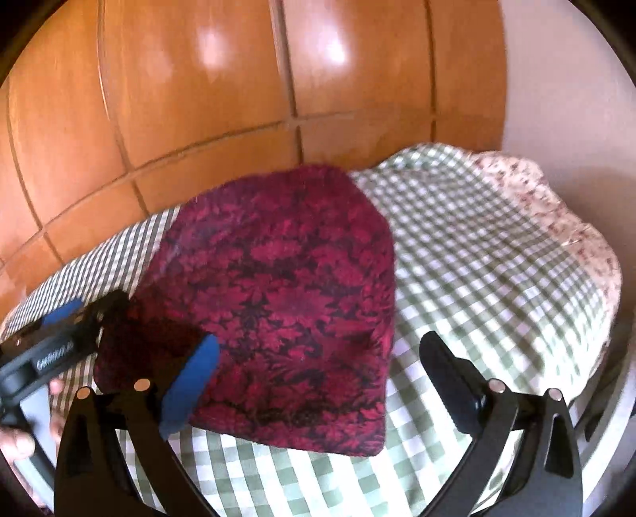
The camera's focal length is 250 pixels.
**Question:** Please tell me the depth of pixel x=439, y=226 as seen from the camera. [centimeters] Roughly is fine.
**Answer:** 36 centimeters.

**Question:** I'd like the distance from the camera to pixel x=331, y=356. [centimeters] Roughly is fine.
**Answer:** 11 centimeters.

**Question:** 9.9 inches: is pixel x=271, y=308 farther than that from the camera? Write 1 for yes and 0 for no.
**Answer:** 0

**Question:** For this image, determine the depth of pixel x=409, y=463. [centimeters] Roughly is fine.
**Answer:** 13 centimeters.

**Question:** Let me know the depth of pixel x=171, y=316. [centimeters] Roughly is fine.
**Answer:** 13 centimeters.

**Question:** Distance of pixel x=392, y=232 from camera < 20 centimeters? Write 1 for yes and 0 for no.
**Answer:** 0

